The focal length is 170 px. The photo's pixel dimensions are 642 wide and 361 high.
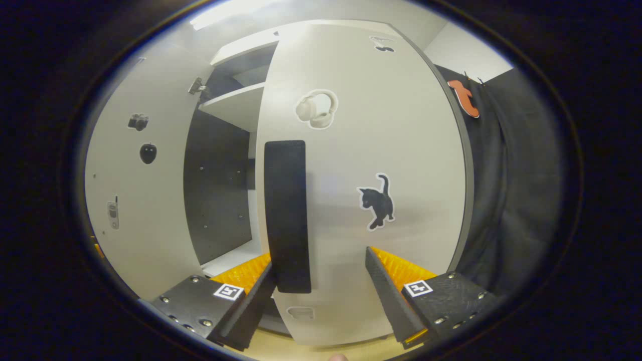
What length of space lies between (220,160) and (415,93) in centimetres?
46.3

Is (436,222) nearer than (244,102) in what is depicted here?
Yes

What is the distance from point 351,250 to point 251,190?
17.89 inches

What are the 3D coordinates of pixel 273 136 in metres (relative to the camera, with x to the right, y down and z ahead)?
(-0.048, -0.056, 0.152)

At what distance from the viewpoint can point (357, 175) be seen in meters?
0.150

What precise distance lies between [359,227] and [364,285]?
0.282 ft

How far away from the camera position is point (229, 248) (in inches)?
15.19

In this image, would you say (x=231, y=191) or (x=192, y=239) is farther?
(x=231, y=191)

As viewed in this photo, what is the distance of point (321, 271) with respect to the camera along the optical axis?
0.147 metres

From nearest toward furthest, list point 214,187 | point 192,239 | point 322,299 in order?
point 322,299 < point 192,239 < point 214,187

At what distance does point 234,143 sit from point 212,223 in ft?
0.919

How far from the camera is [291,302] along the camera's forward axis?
14.5cm

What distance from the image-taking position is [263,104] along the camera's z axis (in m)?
0.155

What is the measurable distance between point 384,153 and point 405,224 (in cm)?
8.7

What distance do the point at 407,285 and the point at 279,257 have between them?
9.9 centimetres

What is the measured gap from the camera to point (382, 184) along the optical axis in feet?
0.491

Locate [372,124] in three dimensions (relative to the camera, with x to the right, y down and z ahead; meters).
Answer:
(0.053, -0.071, 0.151)

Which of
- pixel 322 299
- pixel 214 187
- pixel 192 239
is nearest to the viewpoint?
pixel 322 299

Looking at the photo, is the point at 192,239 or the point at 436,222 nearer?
the point at 436,222

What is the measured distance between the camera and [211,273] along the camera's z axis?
26.1cm

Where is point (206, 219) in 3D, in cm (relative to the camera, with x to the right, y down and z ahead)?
(-28.3, 9.7, 31.4)

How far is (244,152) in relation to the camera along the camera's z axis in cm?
48.6

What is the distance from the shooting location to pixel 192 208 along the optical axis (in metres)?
0.271
